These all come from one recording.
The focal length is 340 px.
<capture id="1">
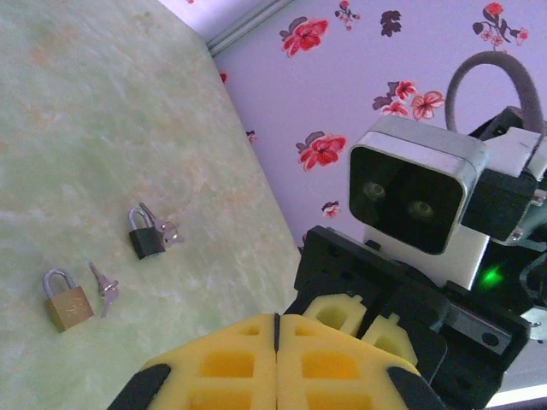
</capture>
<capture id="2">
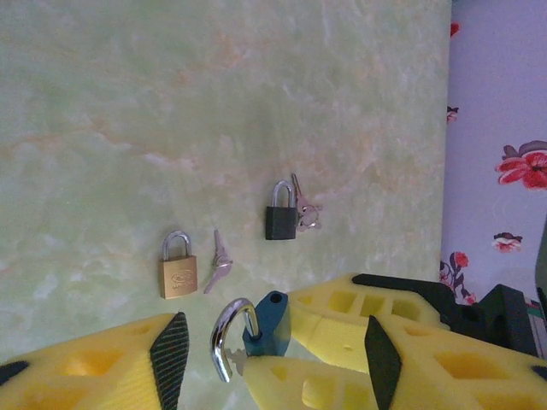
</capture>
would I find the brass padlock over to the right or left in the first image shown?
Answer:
left
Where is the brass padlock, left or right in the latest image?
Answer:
left
